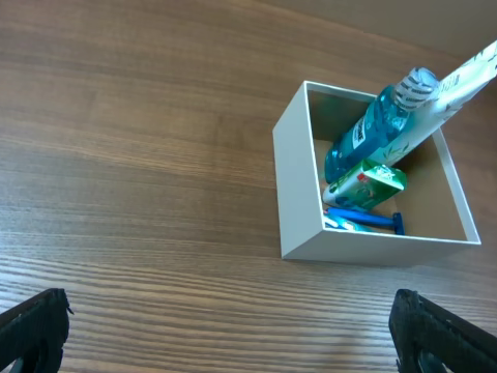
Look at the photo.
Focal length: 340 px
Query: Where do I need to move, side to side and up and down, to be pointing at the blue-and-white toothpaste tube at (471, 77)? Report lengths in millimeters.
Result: right: 235 mm and up: 26 mm
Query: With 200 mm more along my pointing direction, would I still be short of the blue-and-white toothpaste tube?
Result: yes
